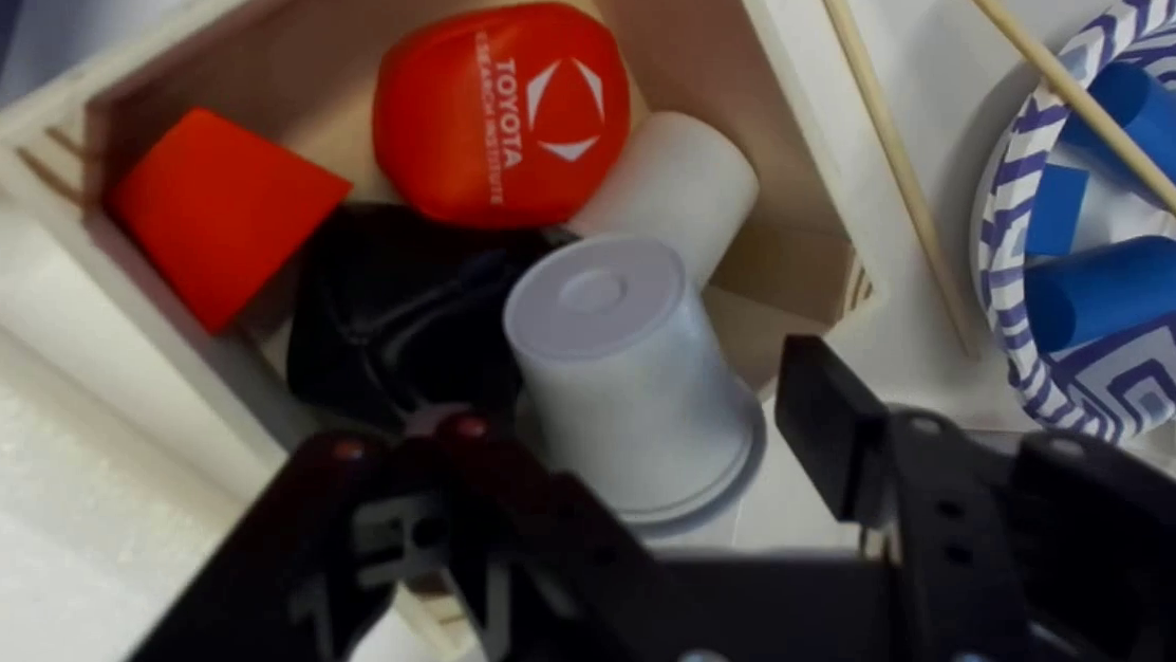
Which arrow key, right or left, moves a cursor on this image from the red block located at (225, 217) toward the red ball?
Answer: right
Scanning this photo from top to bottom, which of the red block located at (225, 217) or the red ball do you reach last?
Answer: the red block
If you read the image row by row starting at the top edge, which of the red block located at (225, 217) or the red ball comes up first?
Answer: the red ball
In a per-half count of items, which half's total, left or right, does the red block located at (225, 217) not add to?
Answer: right
